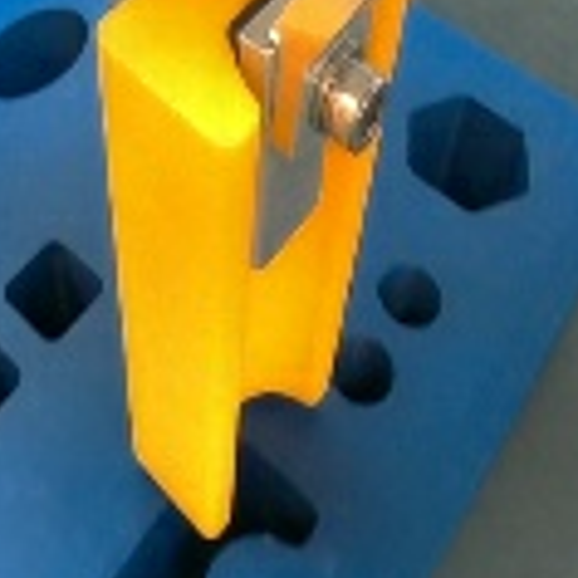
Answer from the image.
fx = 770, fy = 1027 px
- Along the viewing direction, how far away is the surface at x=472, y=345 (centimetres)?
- Approximately 22.9 centimetres.
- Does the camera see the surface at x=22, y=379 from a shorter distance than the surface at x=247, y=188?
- No
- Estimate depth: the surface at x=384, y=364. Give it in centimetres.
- Roughly 22.8 centimetres from the viewpoint.
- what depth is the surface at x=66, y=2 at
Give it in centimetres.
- The surface at x=66, y=2 sits about 28.8 centimetres away.
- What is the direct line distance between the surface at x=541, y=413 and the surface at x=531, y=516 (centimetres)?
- It comes to 3.2 centimetres.
